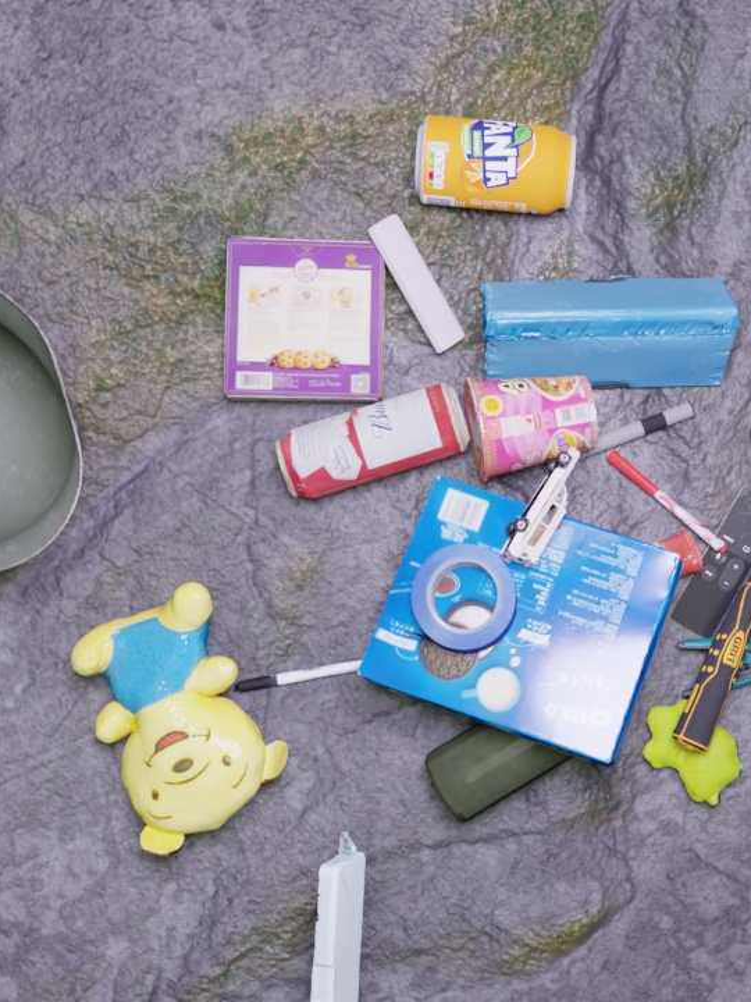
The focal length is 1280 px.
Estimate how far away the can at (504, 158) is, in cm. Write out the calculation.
Endpoints: (415, 155), (574, 168)
True size ≈ 14.7 cm
Size in the image = √((574 − 415)² + (168 − 155)²) = 160 px
Distance = focal length × true size / size in the image = 1280 × 14.7 / 160 = 117.6 cm
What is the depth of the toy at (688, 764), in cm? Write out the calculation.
Endpoints: (649, 711), (738, 777)
True size ≈ 10.3 cm
Size in the image = √((738 − 649)² + (777 − 711)²) = 111 px
Distance = focal length × true size / size in the image = 1280 × 10.3 / 111 = 118.8 cm
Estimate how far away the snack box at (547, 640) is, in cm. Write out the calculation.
Endpoints: (395, 572), (649, 663)
True size ≈ 23.8 cm
Size in the image = √((649 − 395)² + (663 − 572)²) = 270 px
Distance = focal length × true size / size in the image = 1280 × 23.8 / 270 = 112.8 cm
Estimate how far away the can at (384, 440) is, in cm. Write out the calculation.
Endpoints: (281, 470), (463, 413)
True size ≈ 17.5 cm
Size in the image = √((463 − 281)² + (470 − 413)²) = 191 px
Distance = focal length × true size / size in the image = 1280 × 17.5 / 191 = 117.3 cm
